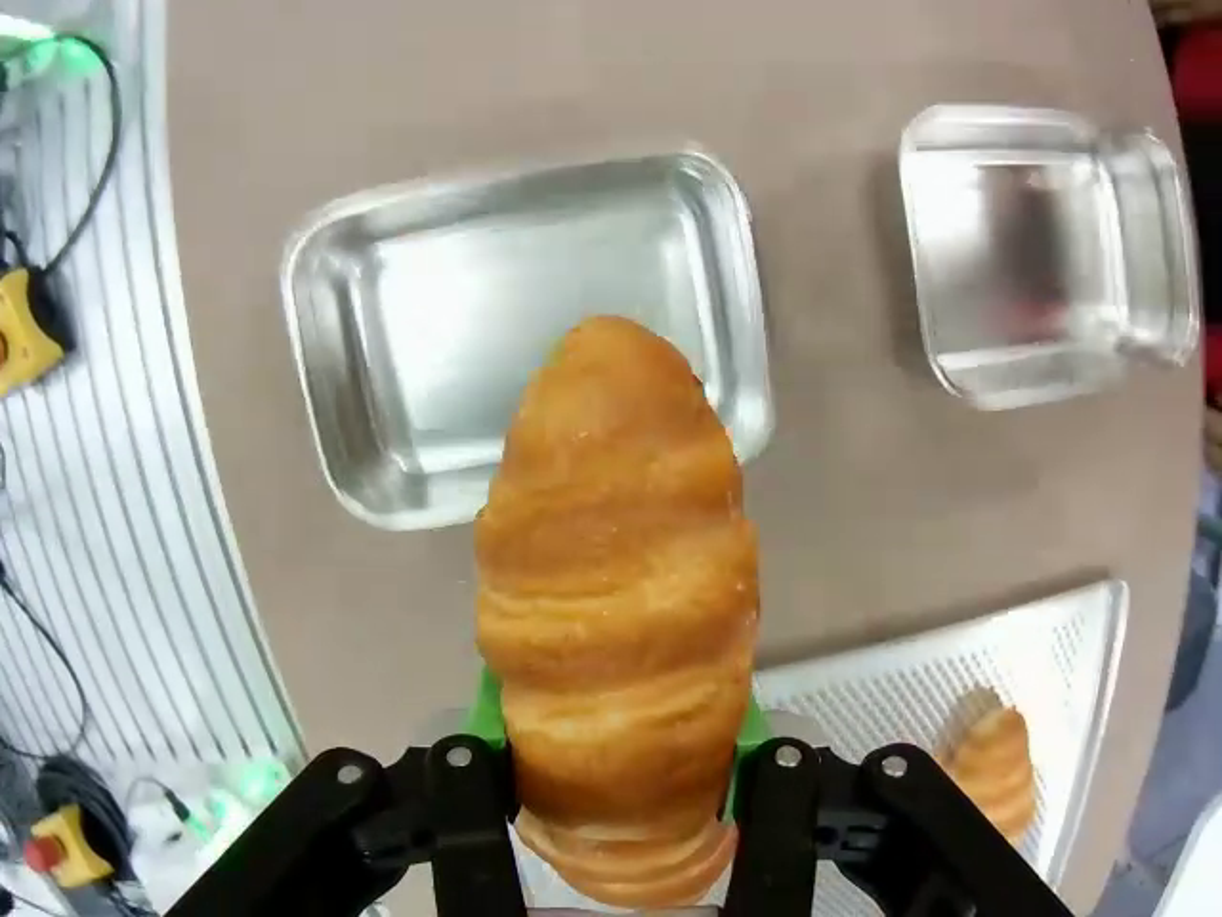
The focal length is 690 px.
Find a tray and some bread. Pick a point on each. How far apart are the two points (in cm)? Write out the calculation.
Tray: at (430, 291), depth ≈ 30.2 cm
Bread: at (617, 606), depth ≈ 9.9 cm
Gap across the image ≈ 13.2 cm
Depth gap = 30.2 − 9.9 = 20.3 cm
Total distance = √(gap across the image² + depth gap²) = √(13.2² + 20.3²) = 24.2 cm
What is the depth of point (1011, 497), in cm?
34.5
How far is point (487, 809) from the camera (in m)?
0.088
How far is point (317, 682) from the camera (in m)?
0.351
